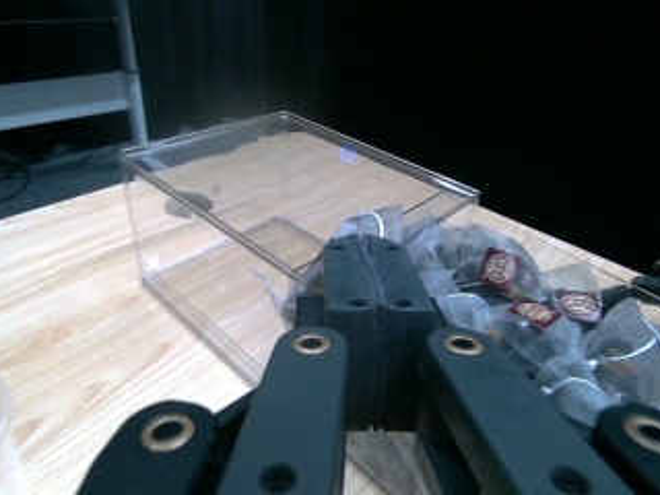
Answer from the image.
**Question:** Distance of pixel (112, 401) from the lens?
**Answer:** roughly 10.4 in

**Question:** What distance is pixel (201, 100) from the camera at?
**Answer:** roughly 86.5 in

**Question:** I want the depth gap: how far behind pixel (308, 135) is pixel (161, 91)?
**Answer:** roughly 64.8 in

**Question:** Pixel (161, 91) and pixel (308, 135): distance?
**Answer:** roughly 75.4 in

